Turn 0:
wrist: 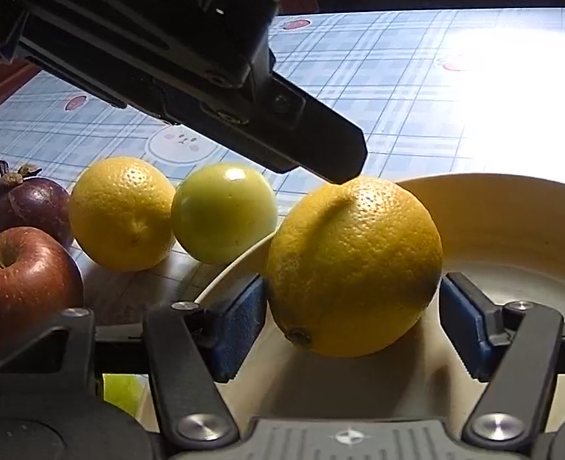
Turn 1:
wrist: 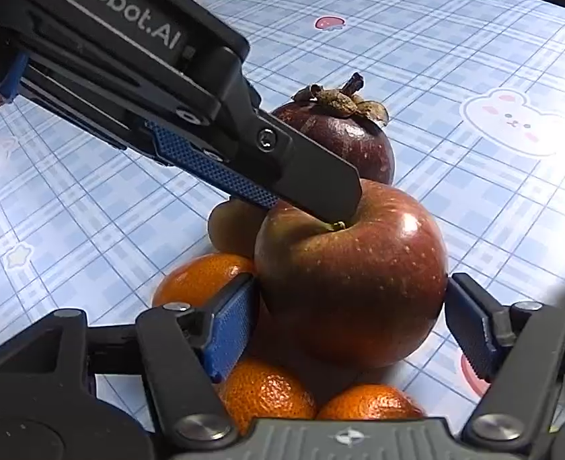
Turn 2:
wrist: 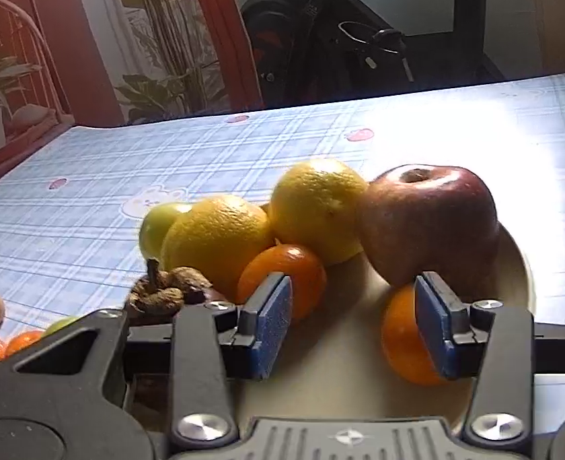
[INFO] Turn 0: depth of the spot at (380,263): 13.0 cm
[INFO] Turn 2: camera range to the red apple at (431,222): 19.8 cm
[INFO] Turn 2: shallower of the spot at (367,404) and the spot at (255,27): The spot at (367,404)
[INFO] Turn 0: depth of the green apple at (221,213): 21.2 cm
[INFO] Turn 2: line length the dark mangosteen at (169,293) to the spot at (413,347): 9.6 cm
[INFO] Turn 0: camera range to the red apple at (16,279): 19.3 cm
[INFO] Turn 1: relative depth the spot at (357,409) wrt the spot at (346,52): -19.9 cm
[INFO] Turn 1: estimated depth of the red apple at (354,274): 12.1 cm
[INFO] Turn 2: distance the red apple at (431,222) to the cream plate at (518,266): 4.2 cm
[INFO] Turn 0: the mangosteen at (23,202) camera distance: 24.3 cm
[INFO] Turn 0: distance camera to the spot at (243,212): 21.5 cm
